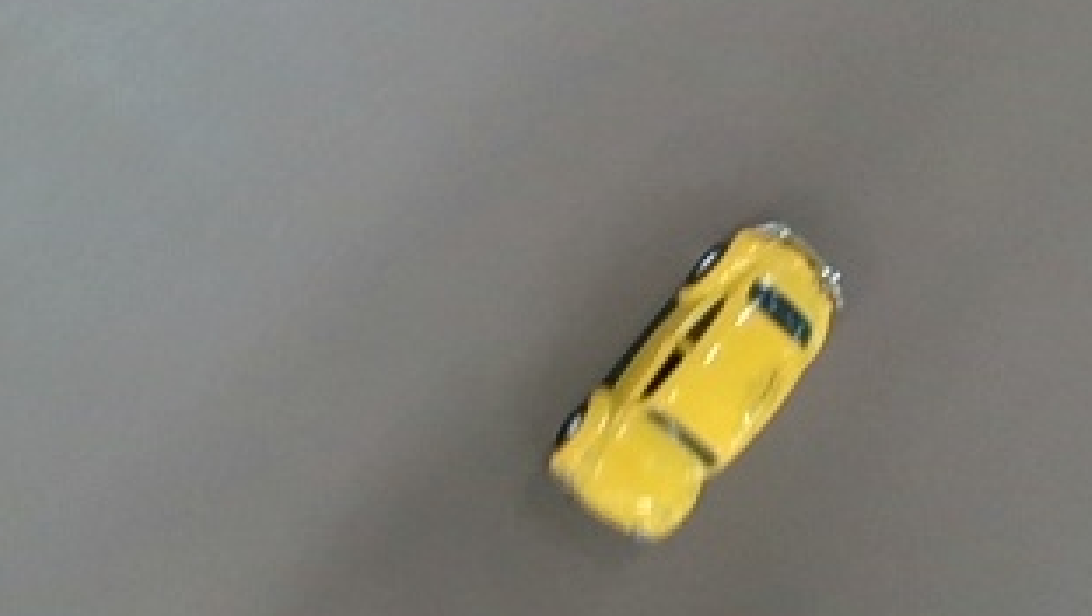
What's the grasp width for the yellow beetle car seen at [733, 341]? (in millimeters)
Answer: 47 millimeters
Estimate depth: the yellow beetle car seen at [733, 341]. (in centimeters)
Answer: 41.1 centimeters
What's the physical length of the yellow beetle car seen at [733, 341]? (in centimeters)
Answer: 10.7 centimeters
